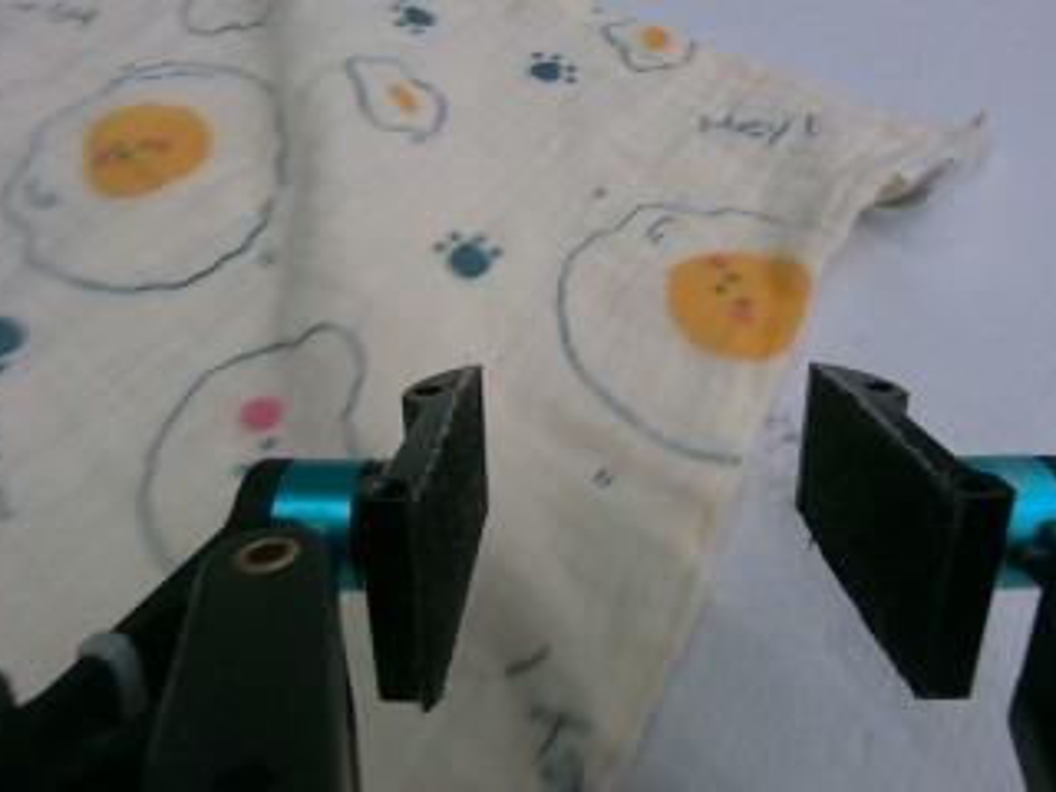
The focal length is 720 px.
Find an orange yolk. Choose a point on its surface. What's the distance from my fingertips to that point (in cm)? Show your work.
Where the fingertips would meet: pixel (626, 437), depth ~ 11.2 cm
Orange yolk: pixel (737, 301), depth ~ 17.3 cm
Forward = object depth - fingertip depth = 17.3 - 11.2 = 6.1 cm
Right of the fingertips ~ 3.2 cm
Down from the fingertips ~ -2.9 cm
Total distance = sqrt(forward**2 + right**2 + down**2) = sqrt(6.1**2 + 3.2**2 + (-2.9)**2) = 7.5 cm
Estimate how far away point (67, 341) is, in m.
0.15
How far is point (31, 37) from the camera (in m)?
0.22
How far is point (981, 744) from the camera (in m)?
0.12
